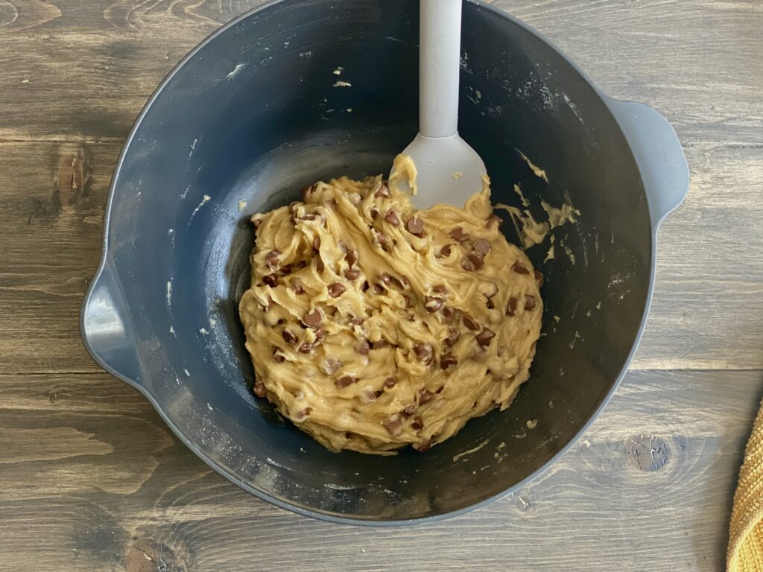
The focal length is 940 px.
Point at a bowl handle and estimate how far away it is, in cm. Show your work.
Location: (654, 156)
Opposite edges: (632, 102), (675, 208)
Size in pixels = √((675 − 632)² + (208 − 102)²) = 114 px
Actual size ≈ 5.1 cm
Depth = focal length × actual size / size in pixels = 940 × 5.1 / 114 = 42.1 cm
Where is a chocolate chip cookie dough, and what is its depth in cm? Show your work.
Location: (388, 315)
Opposite edges: (242, 299), (539, 334)
Size in pixels = √((539 − 242)² + (334 − 299)²) = 299 px
Actual size ≈ 15.3 cm
Depth = focal length × actual size / size in pixels = 940 × 15.3 / 299 = 48.1 cm
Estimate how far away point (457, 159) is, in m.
0.482
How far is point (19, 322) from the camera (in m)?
0.498
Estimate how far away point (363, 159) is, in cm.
52.7
